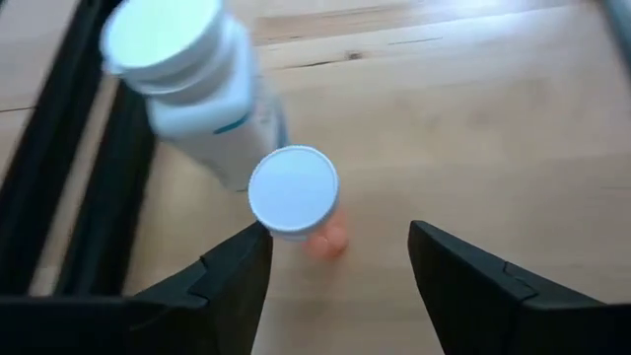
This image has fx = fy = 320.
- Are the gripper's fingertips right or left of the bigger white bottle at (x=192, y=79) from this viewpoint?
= right
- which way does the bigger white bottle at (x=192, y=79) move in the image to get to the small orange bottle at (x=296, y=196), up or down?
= down
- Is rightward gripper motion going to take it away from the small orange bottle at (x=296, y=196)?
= Yep
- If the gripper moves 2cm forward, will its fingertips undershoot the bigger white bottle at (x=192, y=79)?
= Nope
